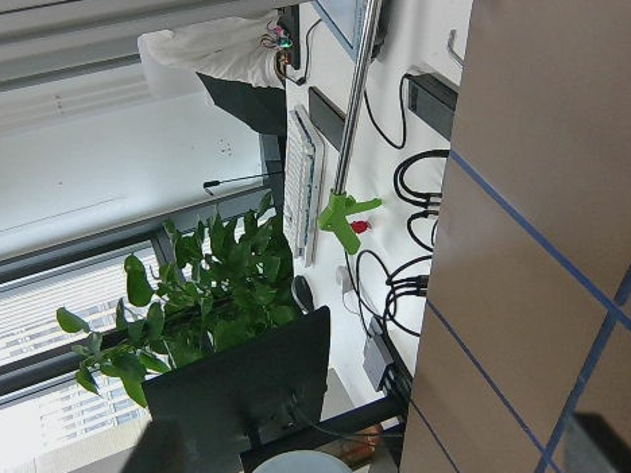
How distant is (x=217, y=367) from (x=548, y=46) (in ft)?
2.311

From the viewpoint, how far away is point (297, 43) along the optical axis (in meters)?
1.177

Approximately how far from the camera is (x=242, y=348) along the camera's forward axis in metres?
0.988

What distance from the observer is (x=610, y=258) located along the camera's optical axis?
1.619 ft

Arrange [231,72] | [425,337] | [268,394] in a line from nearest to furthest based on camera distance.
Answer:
[425,337]
[268,394]
[231,72]

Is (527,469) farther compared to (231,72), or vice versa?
(231,72)

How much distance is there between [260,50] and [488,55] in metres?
1.171

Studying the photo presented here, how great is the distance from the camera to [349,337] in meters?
1.441

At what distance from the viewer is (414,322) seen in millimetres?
1007

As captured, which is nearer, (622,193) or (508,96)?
(622,193)

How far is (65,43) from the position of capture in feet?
1.289

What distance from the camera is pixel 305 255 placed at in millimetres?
1519

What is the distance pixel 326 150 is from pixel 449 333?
0.524 metres

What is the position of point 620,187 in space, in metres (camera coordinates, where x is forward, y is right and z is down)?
(0.459, 0.226, -0.036)

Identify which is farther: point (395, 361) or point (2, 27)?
point (395, 361)

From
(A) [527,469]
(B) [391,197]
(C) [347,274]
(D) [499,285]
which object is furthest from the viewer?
(C) [347,274]

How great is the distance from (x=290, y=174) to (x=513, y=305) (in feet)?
2.687

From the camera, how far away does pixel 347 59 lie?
1.001 meters

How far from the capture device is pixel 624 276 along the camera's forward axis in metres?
0.484

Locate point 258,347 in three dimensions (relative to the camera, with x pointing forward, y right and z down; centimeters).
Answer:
(100.6, -9.1, 17.5)

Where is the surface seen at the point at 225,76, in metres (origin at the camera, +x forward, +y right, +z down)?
(1.656, -0.239, -0.428)

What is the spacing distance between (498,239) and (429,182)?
0.257m

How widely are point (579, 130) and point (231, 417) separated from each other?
82.5 centimetres
